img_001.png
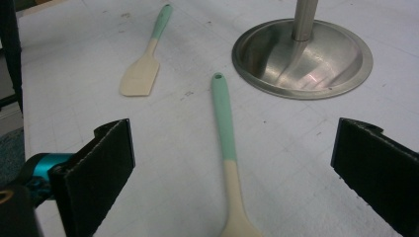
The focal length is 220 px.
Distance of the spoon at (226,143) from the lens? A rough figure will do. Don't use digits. seven inches
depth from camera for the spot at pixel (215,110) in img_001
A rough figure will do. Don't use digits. eight inches
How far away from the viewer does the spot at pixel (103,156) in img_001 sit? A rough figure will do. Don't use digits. three inches
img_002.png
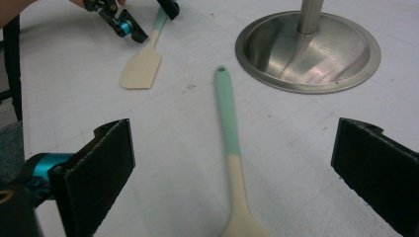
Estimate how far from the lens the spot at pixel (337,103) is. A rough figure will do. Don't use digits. seven inches
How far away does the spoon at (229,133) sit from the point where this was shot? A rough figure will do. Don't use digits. seven inches
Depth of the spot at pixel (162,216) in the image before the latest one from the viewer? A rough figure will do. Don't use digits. six inches
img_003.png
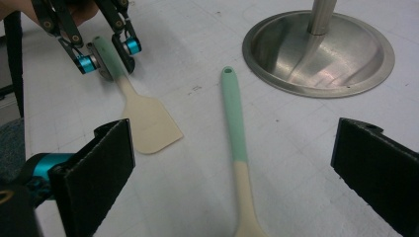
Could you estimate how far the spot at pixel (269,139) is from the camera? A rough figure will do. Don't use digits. seven inches
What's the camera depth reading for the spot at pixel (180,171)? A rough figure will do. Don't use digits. six inches
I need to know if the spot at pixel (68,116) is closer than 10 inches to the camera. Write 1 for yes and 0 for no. 1
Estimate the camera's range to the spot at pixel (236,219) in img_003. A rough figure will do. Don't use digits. five inches
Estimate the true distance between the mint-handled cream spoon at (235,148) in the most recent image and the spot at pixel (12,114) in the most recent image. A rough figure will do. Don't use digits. sixty-one inches
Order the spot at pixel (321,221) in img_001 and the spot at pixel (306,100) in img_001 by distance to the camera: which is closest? the spot at pixel (321,221) in img_001
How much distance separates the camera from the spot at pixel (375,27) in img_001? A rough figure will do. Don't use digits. ten inches
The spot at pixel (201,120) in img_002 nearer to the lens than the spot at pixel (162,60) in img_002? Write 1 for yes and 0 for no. 1
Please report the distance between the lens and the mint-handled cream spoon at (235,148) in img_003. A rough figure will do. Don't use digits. six inches
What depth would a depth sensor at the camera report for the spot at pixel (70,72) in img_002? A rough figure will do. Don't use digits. ten inches
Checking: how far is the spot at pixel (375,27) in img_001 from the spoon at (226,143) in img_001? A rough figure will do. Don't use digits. ten inches
